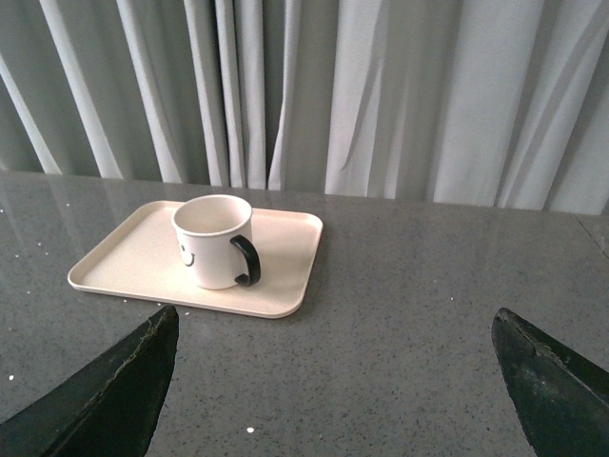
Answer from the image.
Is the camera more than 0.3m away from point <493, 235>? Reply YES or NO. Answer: YES
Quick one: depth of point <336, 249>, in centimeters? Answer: Approximately 54.2cm.
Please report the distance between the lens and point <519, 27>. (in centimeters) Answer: 47.6cm from the camera.
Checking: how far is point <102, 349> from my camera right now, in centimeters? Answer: The camera is 39.2cm from point <102, 349>.
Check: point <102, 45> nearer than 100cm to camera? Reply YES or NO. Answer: YES
